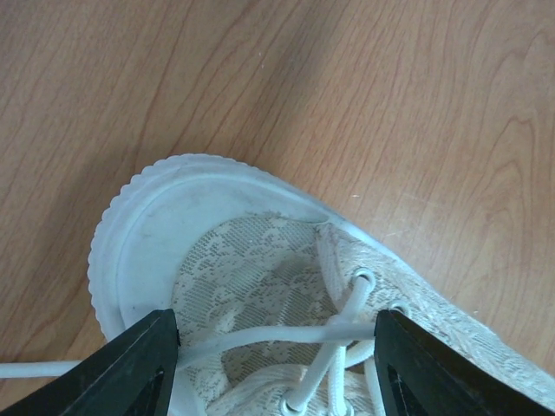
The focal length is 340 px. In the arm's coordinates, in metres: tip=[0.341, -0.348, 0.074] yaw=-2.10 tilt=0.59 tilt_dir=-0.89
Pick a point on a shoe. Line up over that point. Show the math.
Shoe: pixel (272, 283)
Where the gripper would land: (266, 321)
Offset right in the image: about 0.004 m
Offset up in the image: about 0.011 m
Image right, in the arm's axes = (cos(yaw), sin(yaw)) = (cos(-2.10), sin(-2.10)) = (-0.505, -0.863)
Image up, in the arm's axes = (-sin(yaw), cos(yaw)) = (0.863, -0.505)
Move = offset right * image right + offset up * image up = 0.004 * (-0.505, -0.863) + 0.011 * (0.863, -0.505) = (0.007, -0.009) m
New position = tip + move = (0.341, -0.348) + (0.007, -0.009) = (0.348, -0.357) m
Distance to move = sqrt(0.007^2 + (-0.009)^2) = 0.011 m
Already lined up (within 0.02 m)? 0.011 < 0.02, so yes
